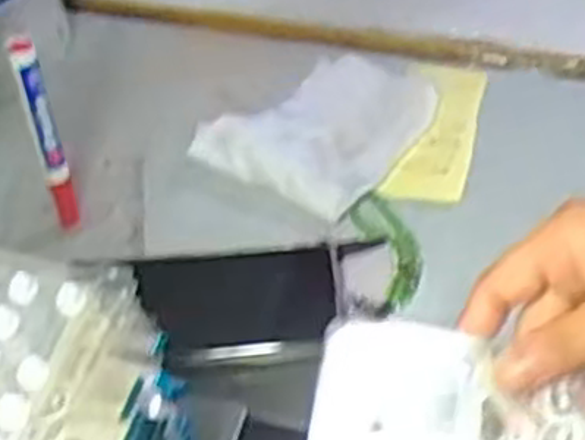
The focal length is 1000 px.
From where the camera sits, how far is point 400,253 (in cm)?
62.5

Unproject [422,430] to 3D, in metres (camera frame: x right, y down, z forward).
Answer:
(0.050, 0.080, 0.380)

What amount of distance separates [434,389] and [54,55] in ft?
1.532

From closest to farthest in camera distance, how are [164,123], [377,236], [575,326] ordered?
[575,326]
[377,236]
[164,123]

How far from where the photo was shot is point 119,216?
0.667 metres

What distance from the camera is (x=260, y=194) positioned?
2.206ft

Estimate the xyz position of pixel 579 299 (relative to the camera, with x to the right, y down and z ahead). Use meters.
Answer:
(0.109, 0.030, 0.377)

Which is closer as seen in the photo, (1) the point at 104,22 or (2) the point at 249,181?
(2) the point at 249,181

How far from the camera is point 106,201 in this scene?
26.78 inches

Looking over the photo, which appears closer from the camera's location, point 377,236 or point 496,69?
point 377,236

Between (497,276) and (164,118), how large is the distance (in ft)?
1.248

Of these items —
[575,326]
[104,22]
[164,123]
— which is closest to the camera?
[575,326]

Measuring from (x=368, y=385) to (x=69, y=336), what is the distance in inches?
5.66

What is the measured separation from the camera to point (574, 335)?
0.360 metres

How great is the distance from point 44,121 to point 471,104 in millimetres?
302

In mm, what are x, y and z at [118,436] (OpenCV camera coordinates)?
(-72, 89, 420)

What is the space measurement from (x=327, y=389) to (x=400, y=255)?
24.4 centimetres

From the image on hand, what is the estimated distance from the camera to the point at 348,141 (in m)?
0.690

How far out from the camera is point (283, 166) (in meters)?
0.665

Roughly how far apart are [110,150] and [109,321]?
0.268 metres

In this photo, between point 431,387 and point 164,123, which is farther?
point 164,123

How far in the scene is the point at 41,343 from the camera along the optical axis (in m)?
0.451

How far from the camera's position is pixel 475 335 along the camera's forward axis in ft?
1.279
